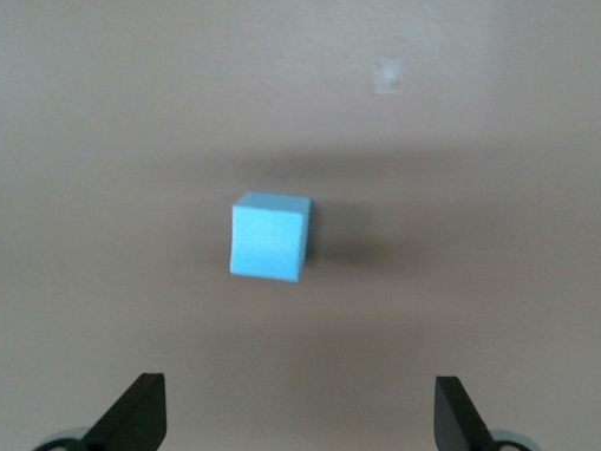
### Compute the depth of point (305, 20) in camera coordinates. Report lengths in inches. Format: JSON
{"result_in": 15.6}

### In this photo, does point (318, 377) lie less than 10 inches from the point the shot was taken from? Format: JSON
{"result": false}

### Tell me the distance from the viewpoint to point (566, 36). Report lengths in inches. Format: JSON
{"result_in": 14.7}

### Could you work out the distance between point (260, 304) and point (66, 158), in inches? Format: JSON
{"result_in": 9.5}

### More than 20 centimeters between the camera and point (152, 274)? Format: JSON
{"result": true}

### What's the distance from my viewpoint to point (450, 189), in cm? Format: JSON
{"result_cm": 42.5}

